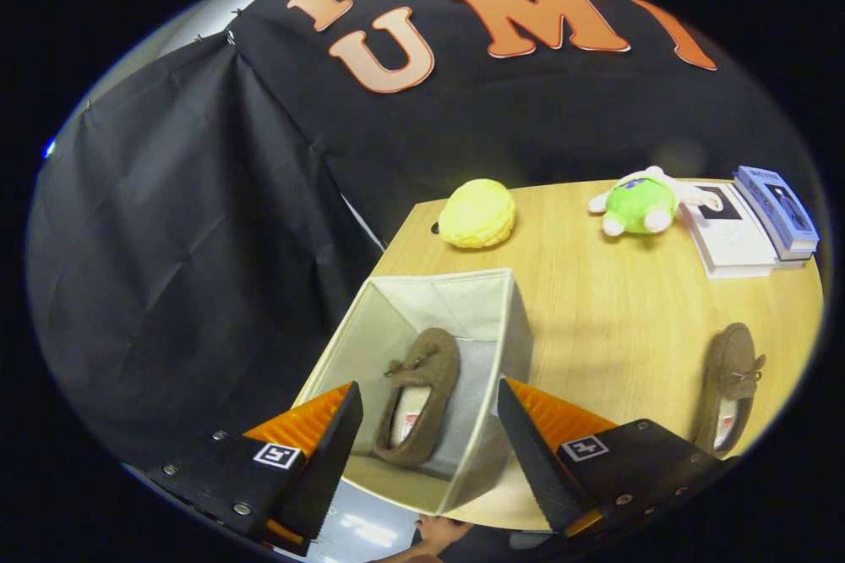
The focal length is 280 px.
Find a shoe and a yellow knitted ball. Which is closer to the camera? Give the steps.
Shoe: at (428, 368), depth ≈ 33.8 cm
Yellow knitted ball: at (477, 219), depth ≈ 49.2 cm
Comparison: 33.8 < 49.2
Closer to the camera: shoe
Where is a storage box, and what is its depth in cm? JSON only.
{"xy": [470, 303], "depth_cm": 30.2}
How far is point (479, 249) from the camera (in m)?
0.559
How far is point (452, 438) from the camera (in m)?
0.296
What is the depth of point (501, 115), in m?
0.582
